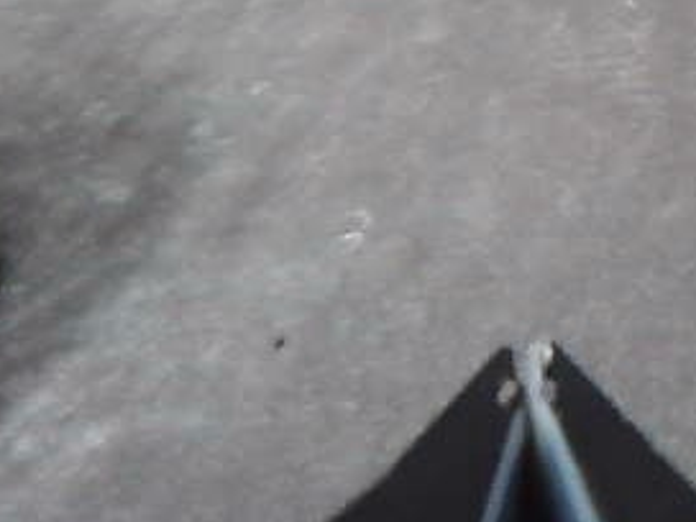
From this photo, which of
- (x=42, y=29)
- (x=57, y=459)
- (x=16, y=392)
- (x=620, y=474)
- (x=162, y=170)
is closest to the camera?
(x=620, y=474)

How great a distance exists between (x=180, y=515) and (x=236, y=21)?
0.29m

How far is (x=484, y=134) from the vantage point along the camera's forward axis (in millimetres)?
402

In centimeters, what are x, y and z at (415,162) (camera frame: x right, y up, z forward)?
(2.3, 3.4, 40.1)

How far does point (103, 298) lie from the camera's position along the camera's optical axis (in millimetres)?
396

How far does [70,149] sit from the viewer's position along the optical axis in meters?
0.49

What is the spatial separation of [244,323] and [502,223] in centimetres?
8.4

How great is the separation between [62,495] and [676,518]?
0.858 feet

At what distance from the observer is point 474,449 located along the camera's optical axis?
10.2cm

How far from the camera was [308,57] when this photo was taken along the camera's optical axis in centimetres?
49.1

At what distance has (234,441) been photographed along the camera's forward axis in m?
0.32

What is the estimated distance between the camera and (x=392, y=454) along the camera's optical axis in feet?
0.98

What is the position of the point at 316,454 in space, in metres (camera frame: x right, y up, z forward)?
(-0.008, -0.049, 0.308)

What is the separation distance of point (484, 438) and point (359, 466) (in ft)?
0.65

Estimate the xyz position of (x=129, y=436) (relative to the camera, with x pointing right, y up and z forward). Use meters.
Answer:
(-0.059, -0.048, 0.338)

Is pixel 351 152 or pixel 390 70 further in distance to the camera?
pixel 390 70

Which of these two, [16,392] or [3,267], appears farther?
[3,267]

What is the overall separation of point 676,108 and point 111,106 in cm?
24.9

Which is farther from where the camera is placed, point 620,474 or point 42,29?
point 42,29

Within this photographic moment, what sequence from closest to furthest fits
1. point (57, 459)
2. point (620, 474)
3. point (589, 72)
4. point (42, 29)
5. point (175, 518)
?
point (620, 474)
point (175, 518)
point (57, 459)
point (589, 72)
point (42, 29)

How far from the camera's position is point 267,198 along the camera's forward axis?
1.354ft

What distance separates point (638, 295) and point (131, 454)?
0.14m

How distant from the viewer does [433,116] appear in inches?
16.65
